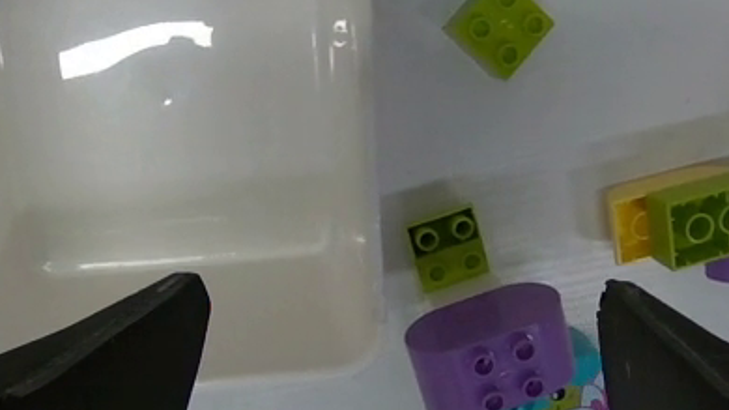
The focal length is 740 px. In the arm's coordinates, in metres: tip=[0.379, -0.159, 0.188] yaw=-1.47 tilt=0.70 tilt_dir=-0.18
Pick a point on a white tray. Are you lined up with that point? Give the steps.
White tray: at (161, 188)
Going straight down, the gripper lands at: (318, 167)
Offset right in the image ≈ -0.065 m
Offset up in the image ≈ -0.007 m
Image right, in the arm's axes = (cos(yaw), sin(yaw)) = (cos(-1.47), sin(-1.47)) = (0.101, -0.995)
Image up, in the arm's axes = (-sin(yaw), cos(yaw)) = (0.995, 0.101)
Move = offset right × image right + offset up × image up = -0.065 × (0.101, -0.995) + (-0.007) × (0.995, 0.101) = (-0.014, 0.064) m
New position = tip + move = (0.379, -0.159) + (-0.014, 0.064) = (0.365, -0.095) m
Length of the move = √((-0.014)² + 0.064²) = 0.066 m
Lined up (within 0.02 m)? 0.066 ≥ 0.02, so no
